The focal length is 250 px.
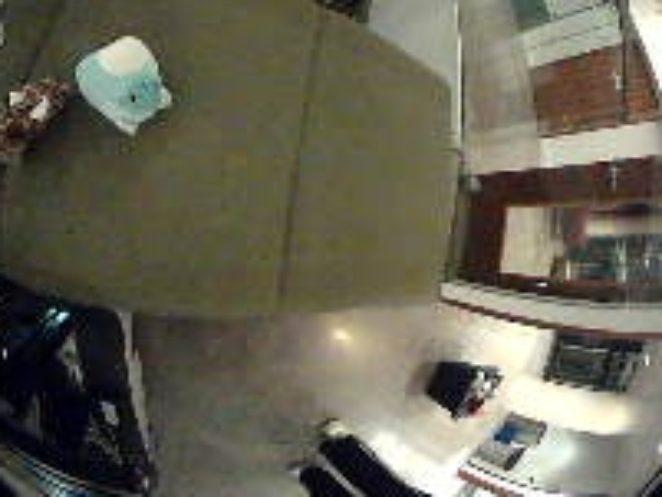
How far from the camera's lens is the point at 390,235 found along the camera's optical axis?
0.643 metres

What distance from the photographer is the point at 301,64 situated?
0.423 meters

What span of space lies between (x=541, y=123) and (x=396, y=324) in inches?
66.84

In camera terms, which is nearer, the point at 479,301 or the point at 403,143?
the point at 403,143

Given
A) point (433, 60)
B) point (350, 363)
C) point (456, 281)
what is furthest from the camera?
point (433, 60)

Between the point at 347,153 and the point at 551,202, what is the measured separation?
59.17 inches

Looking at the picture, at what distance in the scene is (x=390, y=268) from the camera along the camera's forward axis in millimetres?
664

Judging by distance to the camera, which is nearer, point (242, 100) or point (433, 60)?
point (242, 100)

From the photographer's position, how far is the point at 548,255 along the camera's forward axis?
1.248 meters

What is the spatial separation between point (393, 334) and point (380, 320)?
15.6 centimetres

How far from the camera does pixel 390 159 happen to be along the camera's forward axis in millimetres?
601

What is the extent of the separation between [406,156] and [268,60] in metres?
0.438

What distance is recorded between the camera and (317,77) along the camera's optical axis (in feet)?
1.470

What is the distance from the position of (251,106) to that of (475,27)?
101.01 inches

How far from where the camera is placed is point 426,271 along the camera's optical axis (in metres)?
0.762

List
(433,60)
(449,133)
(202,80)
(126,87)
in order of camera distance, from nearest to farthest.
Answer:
(126,87) → (202,80) → (449,133) → (433,60)

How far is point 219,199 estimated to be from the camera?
403 mm

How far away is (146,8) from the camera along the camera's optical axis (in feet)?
0.755

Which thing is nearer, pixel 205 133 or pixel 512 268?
pixel 205 133

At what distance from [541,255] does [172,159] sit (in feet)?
6.030

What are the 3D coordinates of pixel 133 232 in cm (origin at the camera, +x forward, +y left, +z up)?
(33.7, 31.9, 0.6)

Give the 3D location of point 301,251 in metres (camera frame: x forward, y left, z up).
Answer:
(0.510, 0.060, -0.008)

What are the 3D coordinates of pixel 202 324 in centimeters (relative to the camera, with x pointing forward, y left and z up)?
(87.3, 46.9, -30.3)
